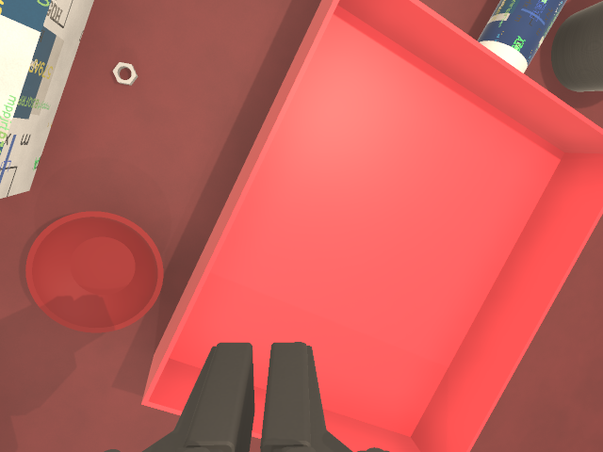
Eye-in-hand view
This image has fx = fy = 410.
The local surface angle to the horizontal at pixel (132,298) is 41 degrees.
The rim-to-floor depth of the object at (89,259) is 2 centimetres.
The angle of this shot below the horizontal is 73 degrees.
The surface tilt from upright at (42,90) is 0 degrees.
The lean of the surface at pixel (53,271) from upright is 48 degrees.
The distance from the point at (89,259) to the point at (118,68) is 13 centimetres.
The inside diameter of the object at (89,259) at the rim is 8 centimetres.
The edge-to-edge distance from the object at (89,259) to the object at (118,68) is 9 centimetres.
